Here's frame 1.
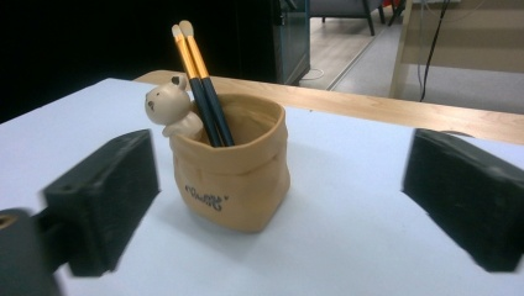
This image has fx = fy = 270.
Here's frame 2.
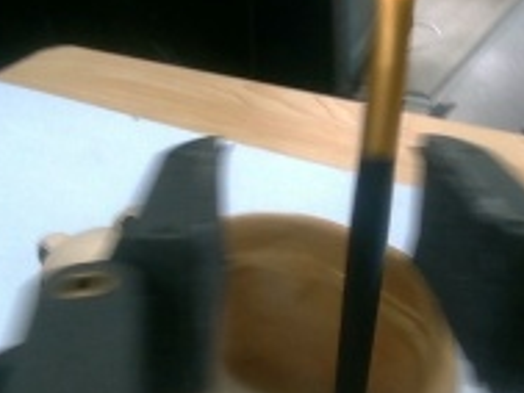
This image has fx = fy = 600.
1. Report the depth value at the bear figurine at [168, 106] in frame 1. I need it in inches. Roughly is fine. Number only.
6
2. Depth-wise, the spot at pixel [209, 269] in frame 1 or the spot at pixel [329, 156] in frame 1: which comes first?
spot at pixel [209, 269] in frame 1
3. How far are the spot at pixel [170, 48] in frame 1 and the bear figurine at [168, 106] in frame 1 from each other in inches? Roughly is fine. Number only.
53
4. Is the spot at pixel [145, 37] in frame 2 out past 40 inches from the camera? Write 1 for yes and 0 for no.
1
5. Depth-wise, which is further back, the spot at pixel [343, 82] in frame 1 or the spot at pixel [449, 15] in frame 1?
spot at pixel [343, 82] in frame 1
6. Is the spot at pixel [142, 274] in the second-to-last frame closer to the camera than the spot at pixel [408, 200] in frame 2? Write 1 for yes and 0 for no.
1
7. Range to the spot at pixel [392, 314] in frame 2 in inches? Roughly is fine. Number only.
6
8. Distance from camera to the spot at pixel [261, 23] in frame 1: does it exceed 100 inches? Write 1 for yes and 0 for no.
0
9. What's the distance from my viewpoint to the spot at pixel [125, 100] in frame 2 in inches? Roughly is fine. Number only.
17
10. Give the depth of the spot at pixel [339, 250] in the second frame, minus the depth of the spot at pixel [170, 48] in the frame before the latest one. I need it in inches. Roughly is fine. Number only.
-47
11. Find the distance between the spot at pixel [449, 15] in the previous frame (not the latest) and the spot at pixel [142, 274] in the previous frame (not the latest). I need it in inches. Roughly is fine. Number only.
56
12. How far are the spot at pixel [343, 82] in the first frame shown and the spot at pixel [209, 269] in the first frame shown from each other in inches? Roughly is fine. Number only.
81
